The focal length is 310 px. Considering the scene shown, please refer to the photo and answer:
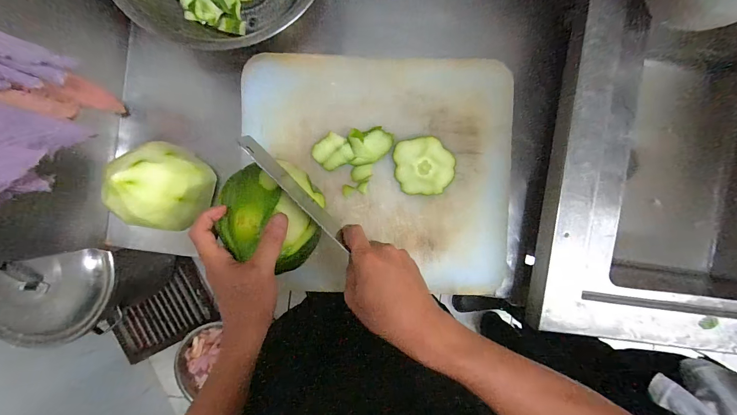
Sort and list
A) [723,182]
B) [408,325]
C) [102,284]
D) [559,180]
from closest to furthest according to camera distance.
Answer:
[408,325]
[559,180]
[723,182]
[102,284]

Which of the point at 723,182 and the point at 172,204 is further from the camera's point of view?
the point at 723,182

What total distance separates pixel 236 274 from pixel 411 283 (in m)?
0.167

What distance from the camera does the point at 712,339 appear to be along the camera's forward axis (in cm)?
41.3

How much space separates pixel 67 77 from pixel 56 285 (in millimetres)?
760

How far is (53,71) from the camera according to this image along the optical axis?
13.39 inches

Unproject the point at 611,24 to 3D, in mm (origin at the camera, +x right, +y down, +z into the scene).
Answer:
(308, -232, 395)

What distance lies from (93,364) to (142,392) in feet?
0.659

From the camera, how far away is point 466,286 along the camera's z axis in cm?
47.1

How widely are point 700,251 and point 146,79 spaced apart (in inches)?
48.78

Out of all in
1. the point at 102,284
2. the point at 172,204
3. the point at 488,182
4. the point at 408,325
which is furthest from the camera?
the point at 102,284

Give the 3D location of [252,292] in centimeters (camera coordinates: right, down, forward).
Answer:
(-11.2, 8.2, 30.2)

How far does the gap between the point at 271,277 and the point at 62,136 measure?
30.2 centimetres

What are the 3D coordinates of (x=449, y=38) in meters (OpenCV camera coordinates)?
(0.132, -0.277, 0.512)

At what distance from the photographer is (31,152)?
32.6 cm

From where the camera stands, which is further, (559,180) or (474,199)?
(474,199)

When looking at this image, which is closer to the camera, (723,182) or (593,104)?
(593,104)

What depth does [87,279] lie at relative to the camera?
0.851m

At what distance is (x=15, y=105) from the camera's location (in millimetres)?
313

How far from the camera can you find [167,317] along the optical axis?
48.24 inches

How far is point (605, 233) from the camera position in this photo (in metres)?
0.432

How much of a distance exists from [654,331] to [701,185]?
570mm

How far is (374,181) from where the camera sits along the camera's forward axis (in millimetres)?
466
